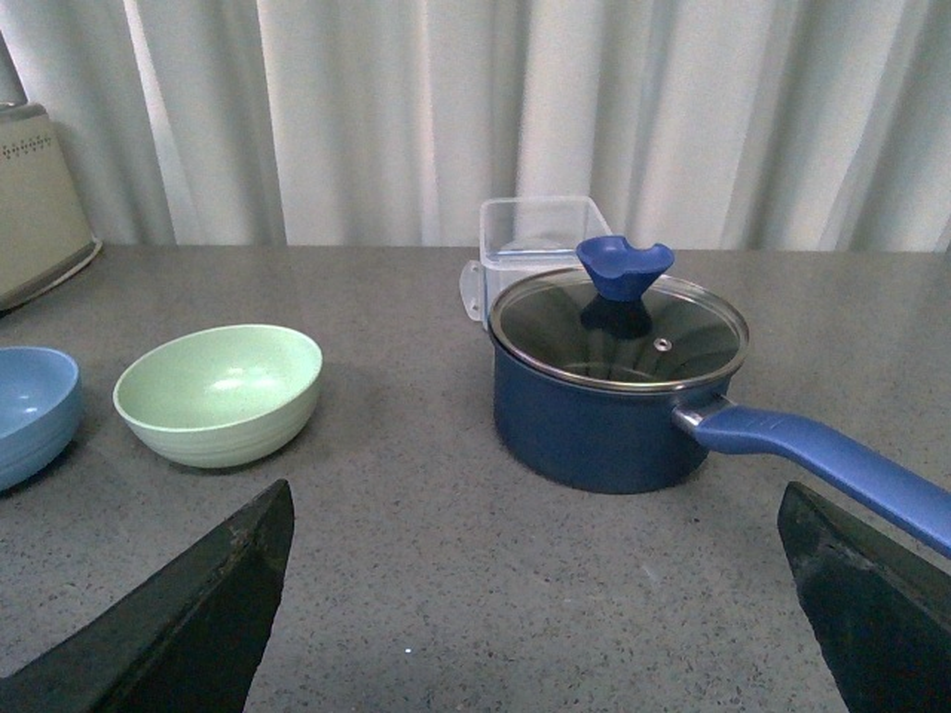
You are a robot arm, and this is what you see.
left or right from the jaws to the green bowl seen at column 219, row 397 - left
approach-axis distance from the fingertips to the green bowl seen at column 219, row 397 - 307 millimeters
lateral correction for the pot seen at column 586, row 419 - right
forward fingertip travel left to the blue bowl seen at column 37, row 441 - 220 millimeters
